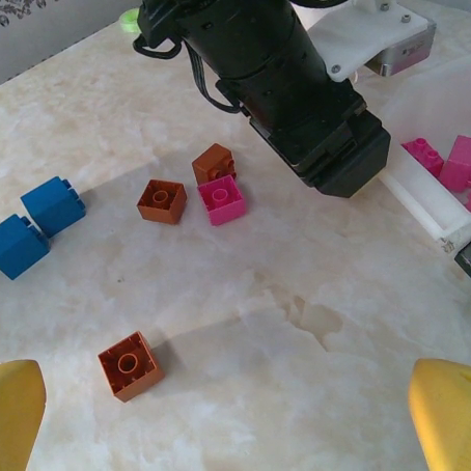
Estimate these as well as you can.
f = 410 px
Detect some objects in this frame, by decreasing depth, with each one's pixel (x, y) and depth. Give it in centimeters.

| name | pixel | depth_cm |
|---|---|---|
| brown toy brick | [217, 162] | 35.2 |
| blue toy brick | [54, 205] | 35.1 |
| brown toy brick | [161, 201] | 34.7 |
| pink toy brick | [224, 202] | 34.1 |
| pink toy brick | [420, 149] | 33.7 |
| brown toy brick | [130, 366] | 27.5 |

